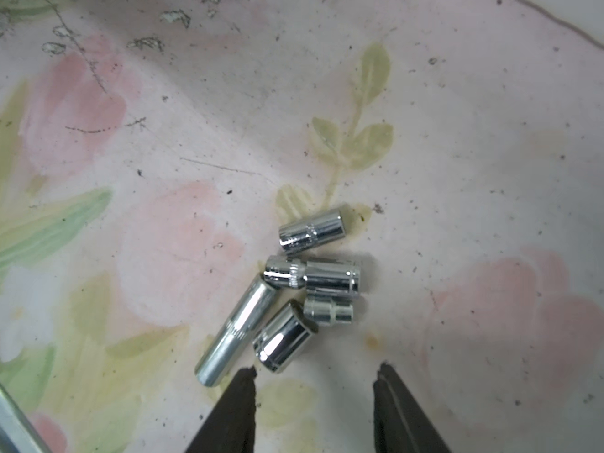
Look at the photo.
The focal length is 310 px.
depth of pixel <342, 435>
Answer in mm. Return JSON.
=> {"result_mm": 125}
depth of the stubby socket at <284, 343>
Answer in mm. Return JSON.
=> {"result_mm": 117}
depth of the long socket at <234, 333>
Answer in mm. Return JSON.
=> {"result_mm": 125}
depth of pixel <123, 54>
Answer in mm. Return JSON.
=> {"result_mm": 157}
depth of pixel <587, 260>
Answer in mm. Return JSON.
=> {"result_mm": 110}
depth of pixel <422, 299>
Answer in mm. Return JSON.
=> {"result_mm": 121}
